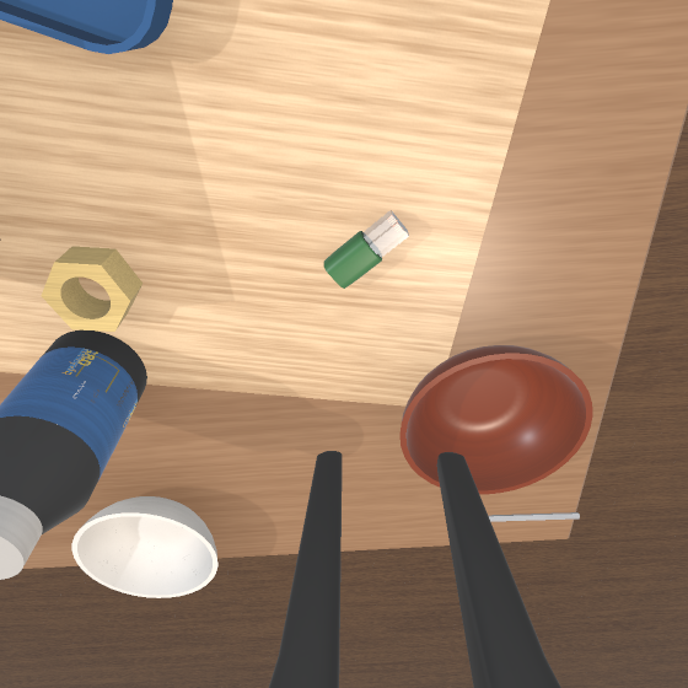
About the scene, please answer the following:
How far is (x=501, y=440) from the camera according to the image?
0.896 ft

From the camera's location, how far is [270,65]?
0.594 feet

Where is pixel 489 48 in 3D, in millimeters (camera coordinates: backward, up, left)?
(-179, 105, -52)

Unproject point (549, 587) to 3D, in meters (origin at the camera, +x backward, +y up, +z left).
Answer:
(-1.773, -0.857, -0.723)

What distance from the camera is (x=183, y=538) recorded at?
0.325 metres

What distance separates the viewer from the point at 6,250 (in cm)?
21.9

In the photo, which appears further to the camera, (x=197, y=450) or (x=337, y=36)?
(x=197, y=450)

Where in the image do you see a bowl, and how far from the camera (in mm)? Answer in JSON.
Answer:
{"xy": [496, 417], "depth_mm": 270}

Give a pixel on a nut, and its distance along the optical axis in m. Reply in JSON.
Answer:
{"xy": [82, 302], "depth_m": 0.225}

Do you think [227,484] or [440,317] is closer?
[440,317]

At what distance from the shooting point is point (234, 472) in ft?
0.976

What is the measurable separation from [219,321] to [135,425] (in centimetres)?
8.6

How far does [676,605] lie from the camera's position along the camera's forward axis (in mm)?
1844

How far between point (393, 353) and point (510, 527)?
0.533 ft

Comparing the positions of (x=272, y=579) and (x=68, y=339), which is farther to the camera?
(x=272, y=579)

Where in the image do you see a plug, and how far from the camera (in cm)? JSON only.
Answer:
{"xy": [365, 250], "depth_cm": 20.8}

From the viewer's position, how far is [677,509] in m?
1.543

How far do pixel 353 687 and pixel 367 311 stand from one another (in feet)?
8.057

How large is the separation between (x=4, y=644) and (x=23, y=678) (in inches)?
11.25

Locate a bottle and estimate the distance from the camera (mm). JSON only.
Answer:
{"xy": [62, 435], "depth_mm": 191}

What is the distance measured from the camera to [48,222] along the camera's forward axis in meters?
0.212
